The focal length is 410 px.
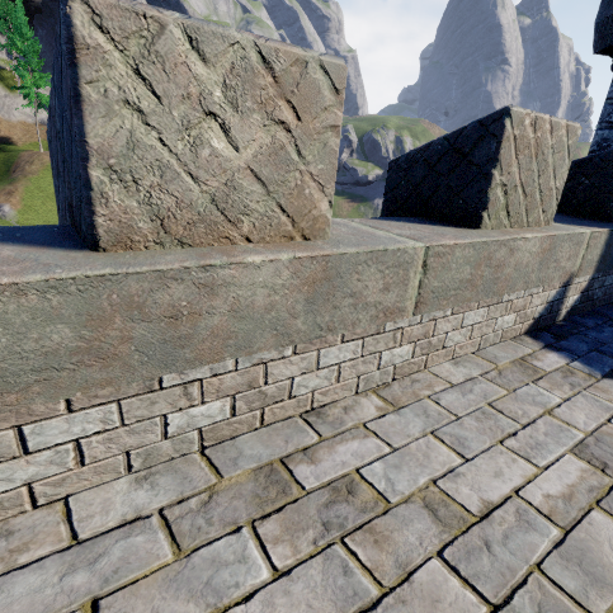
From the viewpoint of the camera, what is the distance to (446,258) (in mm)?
2899

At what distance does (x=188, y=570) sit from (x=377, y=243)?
2003 millimetres

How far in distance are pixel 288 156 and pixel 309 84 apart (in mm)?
371

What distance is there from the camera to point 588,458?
7.98 feet

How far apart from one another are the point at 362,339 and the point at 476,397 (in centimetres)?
100

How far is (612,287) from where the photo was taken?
5278 mm

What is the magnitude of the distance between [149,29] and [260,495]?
2.10 meters

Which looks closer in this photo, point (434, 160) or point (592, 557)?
point (592, 557)

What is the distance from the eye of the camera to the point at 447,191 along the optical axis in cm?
372

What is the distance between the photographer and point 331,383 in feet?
8.78

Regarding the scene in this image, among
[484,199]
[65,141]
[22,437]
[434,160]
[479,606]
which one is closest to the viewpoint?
[479,606]

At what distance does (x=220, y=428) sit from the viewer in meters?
2.26

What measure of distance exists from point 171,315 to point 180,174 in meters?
0.66

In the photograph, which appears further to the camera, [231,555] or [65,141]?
[65,141]

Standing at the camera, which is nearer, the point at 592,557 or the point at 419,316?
the point at 592,557

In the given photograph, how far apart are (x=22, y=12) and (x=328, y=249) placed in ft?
213

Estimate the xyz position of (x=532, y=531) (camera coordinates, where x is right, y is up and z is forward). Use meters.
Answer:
(1.08, -1.07, 1.87)

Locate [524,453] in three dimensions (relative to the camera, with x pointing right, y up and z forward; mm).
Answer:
(1330, -895, 2401)

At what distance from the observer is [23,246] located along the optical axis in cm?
185

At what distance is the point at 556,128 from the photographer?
3640 millimetres

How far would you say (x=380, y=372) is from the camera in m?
2.94

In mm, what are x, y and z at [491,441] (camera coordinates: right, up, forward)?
(1170, -847, 2495)

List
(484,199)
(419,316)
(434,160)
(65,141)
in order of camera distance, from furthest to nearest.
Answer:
(434,160) → (484,199) → (419,316) → (65,141)
